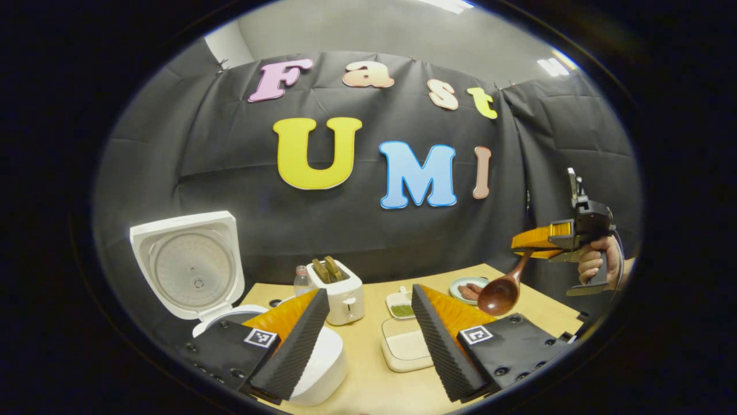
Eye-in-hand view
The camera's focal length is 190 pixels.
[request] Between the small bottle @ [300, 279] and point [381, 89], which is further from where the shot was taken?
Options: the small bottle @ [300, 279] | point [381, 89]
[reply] point [381, 89]
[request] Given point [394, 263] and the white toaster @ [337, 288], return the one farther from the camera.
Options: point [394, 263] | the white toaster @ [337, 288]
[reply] point [394, 263]
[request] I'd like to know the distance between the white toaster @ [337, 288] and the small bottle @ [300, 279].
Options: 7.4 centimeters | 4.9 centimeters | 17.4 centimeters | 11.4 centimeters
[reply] 11.4 centimeters
